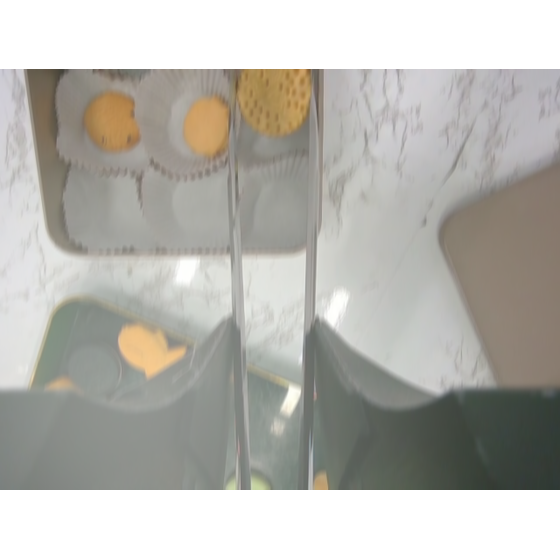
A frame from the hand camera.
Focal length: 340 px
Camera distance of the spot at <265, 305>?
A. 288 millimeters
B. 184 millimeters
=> A
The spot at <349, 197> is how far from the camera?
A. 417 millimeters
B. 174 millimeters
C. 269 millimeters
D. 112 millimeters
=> C
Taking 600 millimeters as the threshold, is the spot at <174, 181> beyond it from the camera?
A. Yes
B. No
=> B
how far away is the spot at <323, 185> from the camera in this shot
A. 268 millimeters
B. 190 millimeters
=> A
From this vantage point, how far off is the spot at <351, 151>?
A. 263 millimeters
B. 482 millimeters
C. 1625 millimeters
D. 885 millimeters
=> A
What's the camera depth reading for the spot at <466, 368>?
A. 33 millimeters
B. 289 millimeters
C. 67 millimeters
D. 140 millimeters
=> B
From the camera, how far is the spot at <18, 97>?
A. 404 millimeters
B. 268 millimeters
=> B
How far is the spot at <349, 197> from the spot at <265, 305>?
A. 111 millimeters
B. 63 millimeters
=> A
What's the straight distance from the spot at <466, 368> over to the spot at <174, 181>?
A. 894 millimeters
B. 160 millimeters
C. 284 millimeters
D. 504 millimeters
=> C
